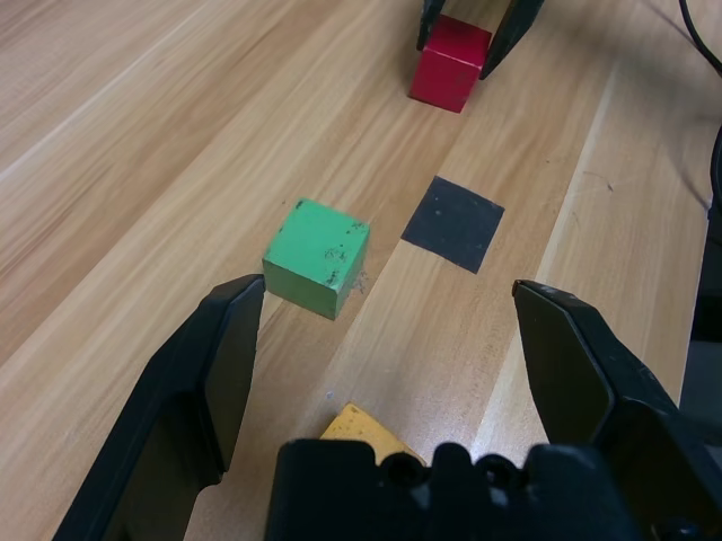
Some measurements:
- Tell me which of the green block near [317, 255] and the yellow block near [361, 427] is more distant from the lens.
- It's the green block.
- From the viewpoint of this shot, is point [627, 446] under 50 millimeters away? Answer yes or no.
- no
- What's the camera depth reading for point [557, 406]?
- The depth is 97 millimeters.
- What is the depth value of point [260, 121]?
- It's roughly 288 millimeters from the lens.
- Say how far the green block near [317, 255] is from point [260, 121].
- Estimated: 130 millimeters.
